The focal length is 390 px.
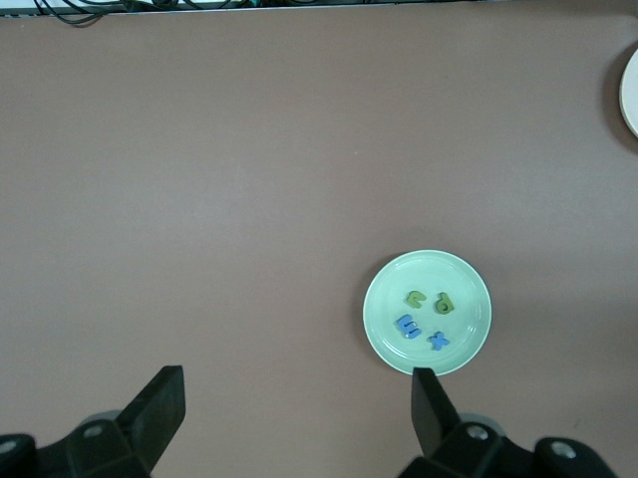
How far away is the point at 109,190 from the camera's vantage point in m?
0.628

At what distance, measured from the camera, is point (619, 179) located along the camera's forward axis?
615 mm

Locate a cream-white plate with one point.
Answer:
(630, 89)

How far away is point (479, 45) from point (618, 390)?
603 millimetres

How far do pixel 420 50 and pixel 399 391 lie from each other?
553 mm

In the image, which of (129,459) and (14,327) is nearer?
(129,459)

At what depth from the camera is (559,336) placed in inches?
24.52

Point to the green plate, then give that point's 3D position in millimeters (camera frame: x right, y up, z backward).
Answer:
(383, 298), at (98, -88, -620)

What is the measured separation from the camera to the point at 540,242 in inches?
24.39

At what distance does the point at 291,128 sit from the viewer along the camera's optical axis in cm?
62.1

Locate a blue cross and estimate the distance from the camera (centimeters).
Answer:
[440, 342], 61.5 centimeters

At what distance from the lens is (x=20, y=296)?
63.6 cm

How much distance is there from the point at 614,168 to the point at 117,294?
832 mm

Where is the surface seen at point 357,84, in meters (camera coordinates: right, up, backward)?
(0.056, 0.255, -0.617)

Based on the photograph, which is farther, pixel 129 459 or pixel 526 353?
pixel 526 353

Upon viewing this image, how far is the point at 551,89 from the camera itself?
2.009 ft

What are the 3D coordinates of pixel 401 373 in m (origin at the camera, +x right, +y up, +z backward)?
(0.129, -0.214, -0.629)

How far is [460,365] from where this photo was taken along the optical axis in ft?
1.968

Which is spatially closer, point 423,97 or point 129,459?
point 129,459

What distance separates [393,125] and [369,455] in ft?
1.773
